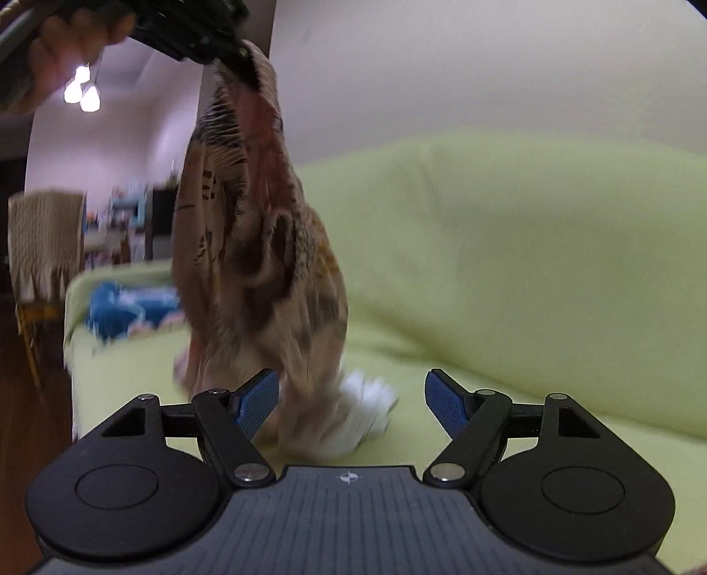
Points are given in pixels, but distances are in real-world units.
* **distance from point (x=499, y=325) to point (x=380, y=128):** 746 millimeters
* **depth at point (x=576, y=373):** 411 millimeters
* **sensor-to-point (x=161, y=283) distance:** 1103 millimeters
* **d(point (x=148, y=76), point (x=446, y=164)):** 3454 millimeters
